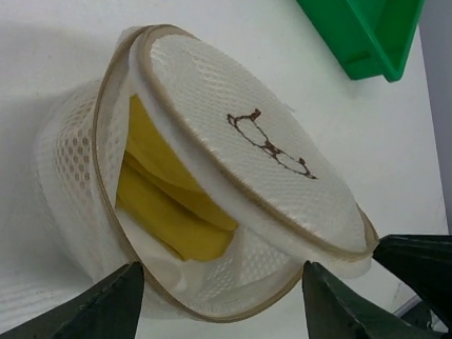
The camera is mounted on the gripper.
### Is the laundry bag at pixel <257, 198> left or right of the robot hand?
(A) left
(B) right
(B) right

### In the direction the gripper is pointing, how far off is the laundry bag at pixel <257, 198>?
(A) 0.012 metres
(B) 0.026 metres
(B) 0.026 metres

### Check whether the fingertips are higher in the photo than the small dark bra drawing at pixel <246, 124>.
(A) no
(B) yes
(A) no

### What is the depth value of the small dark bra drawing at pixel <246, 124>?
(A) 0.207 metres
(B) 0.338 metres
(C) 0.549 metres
(A) 0.207 metres

